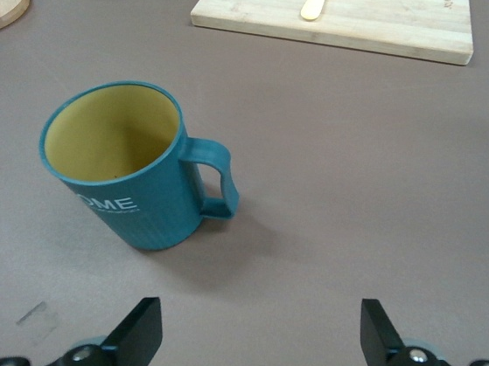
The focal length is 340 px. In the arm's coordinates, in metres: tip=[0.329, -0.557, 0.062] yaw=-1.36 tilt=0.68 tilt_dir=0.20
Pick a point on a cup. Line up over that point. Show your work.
Cup: pixel (117, 143)
Going straight down, the gripper lands at: (267, 344)
Error right in the picture ≈ -0.113 m
Error up in the picture ≈ 0.133 m
Picture right, in the arm's axes = (cos(yaw), sin(yaw)) = (cos(-1.36), sin(-1.36)) = (0.209, -0.978)
Picture up, in the arm's axes = (-sin(yaw), cos(yaw)) = (0.978, 0.209)
Move = error right × picture right + error up × picture up = -0.113 × (0.209, -0.978) + 0.133 × (0.978, 0.209) = (0.106, 0.138) m
Target = tip + move = (0.329, -0.557) + (0.106, 0.138) = (0.435, -0.419) m
Length of the move = √(0.106² + 0.138²) = 0.174 m
Lined up already (within 0.02 m)? 0.174 ≥ 0.02, so no
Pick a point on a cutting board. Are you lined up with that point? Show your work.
Cutting board: pixel (411, 17)
Going straight down, the gripper lands at: (267, 344)
Error right in the picture ≈ 0.168 m
Error up in the picture ≈ 0.355 m
Picture right, in the arm's axes = (cos(yaw), sin(yaw)) = (cos(-1.36), sin(-1.36)) = (0.209, -0.978)
Picture up, in the arm's axes = (-sin(yaw), cos(yaw)) = (0.978, 0.209)
Move = error right × picture right + error up × picture up = 0.168 × (0.209, -0.978) + 0.355 × (0.978, 0.209) = (0.382, -0.090) m
Target = tip + move = (0.329, -0.557) + (0.382, -0.090) = (0.711, -0.647) m
Length of the move = √(0.382² + (-0.090)²) = 0.392 m
Lined up (within 0.02 m)? 0.392 ≥ 0.02, so no
